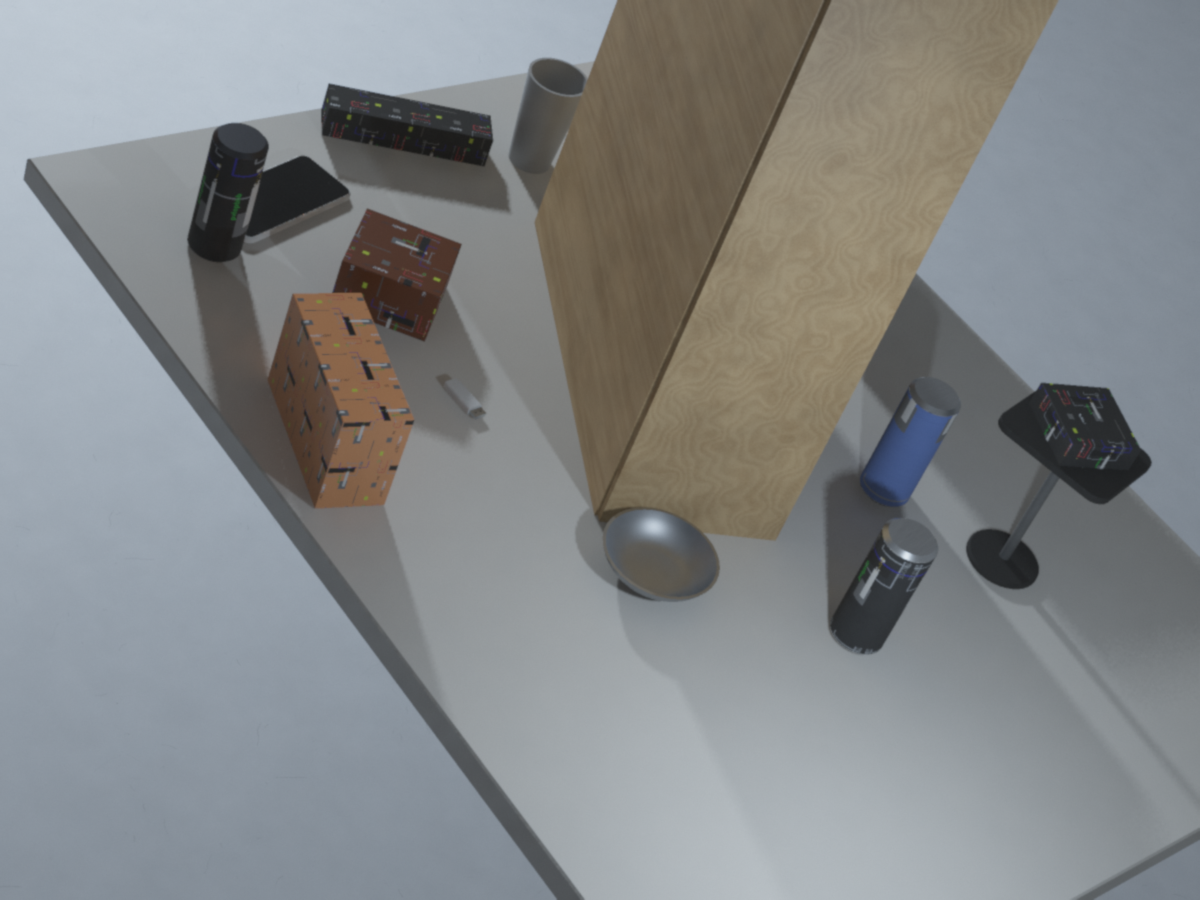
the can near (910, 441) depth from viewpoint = 219 centimeters.
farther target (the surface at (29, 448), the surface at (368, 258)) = The surface at (29, 448).
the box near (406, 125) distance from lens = 240 centimeters.
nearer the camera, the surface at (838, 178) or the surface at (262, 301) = The surface at (838, 178).
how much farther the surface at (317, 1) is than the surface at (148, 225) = 189 centimeters.
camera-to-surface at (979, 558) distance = 223 centimeters.
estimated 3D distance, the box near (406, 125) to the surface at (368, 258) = 27 centimeters.
